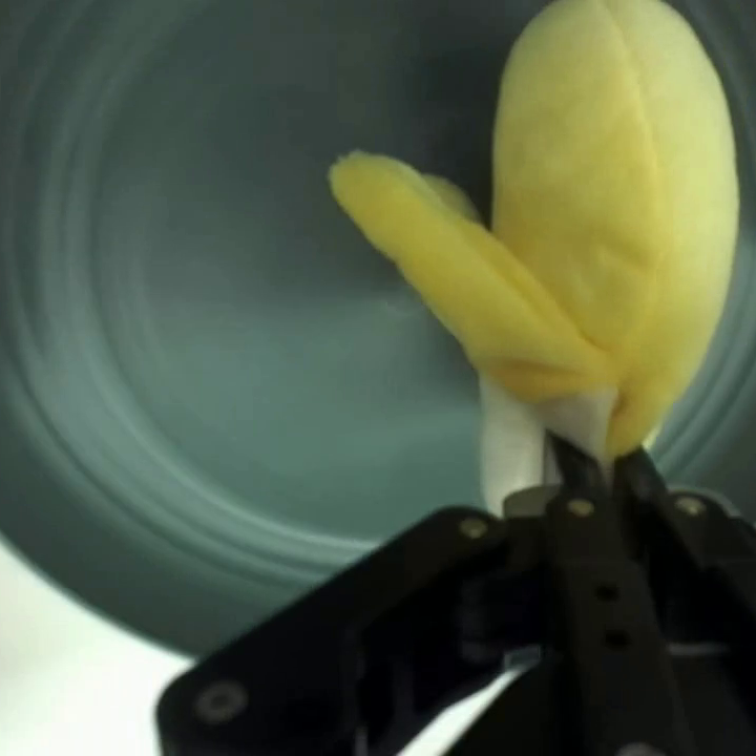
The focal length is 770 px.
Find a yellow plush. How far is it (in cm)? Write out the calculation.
Location: (575, 295)
Opposite edges: (452, 332), (728, 111)
Size in pixels = sqrt((728 - 452)^2 + (332 - 111)^2) = 354 px
Real size: about 6.3 cm
Depth = focal length * real size / size in pixels = 770 * 6.3 / 354 = 13.7 cm
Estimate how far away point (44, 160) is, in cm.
18.6
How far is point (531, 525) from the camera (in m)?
0.130
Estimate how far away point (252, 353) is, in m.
0.222
